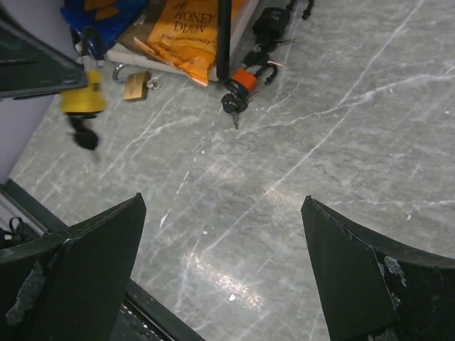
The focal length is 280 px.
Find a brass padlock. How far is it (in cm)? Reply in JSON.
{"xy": [136, 89], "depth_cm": 60.3}
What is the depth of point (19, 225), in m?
0.629
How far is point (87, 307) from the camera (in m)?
0.092
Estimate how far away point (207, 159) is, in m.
0.497
